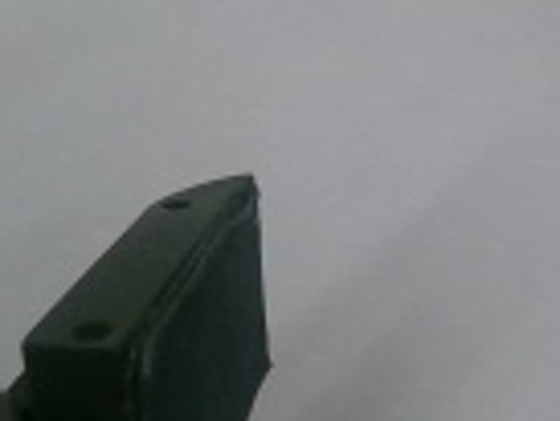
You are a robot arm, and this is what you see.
> Of the two, the surface at (345, 149) and the surface at (177, 361), which is closest to the camera?
the surface at (177, 361)
> Checking: how far is the surface at (308, 292) from my camera right now?
approximately 15.5 cm
> Report the depth value at the surface at (47, 292).
approximately 15.2 cm
> Not the pixel distance, the real one: how far is the surface at (308, 292) from the surface at (47, 292)?
approximately 4.2 cm
> Using depth, how far is the surface at (345, 149) from the surface at (177, 361)?
approximately 9.6 cm
> Guess how far the surface at (545, 149) is from the lens.
approximately 17.5 cm
> Distance of the surface at (545, 149) relative to the surface at (353, 259)?
approximately 4.8 cm
> Let me know the depth of the surface at (353, 259).
approximately 15.9 cm
